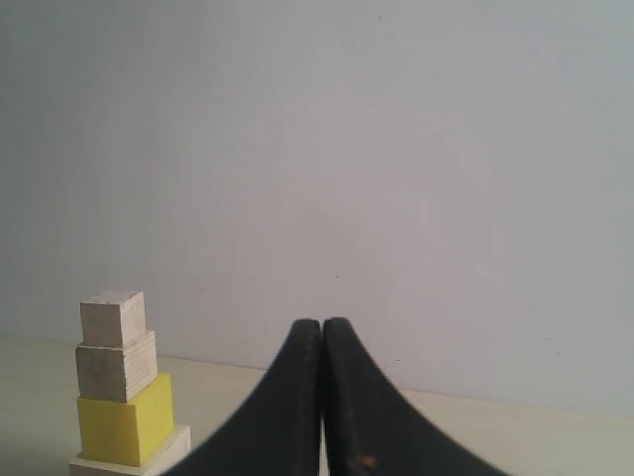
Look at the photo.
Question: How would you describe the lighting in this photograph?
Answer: The lighting is dim and soft, with the edges of the scene darker than the middle.

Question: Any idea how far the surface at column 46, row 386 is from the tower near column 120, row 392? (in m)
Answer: The vector from the surface at column 46, row 386 to the tower near column 120, row 392 has a length of 0.39 metres.

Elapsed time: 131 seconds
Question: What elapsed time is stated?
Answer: 131 seconds

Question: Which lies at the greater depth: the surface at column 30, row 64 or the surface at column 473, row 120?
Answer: Out of the surface at column 30, row 64 and the surface at column 473, row 120, the one further from the camera is the surface at column 30, row 64.

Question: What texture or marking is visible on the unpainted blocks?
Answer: The unpainted blocks show a fine, speckled grain resembling wood.

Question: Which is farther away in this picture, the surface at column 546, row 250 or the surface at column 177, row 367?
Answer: Comparing how far the surface at column 546, row 250 and the surface at column 177, row 367 are from the camera, the farther is the surface at column 177, row 367.

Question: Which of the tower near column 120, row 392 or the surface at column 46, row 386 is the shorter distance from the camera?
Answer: Between the tower near column 120, row 392 and the surface at column 46, row 386, the one more in the foreground is the tower near column 120, row 392.

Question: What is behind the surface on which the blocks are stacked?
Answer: A plain, pale wall

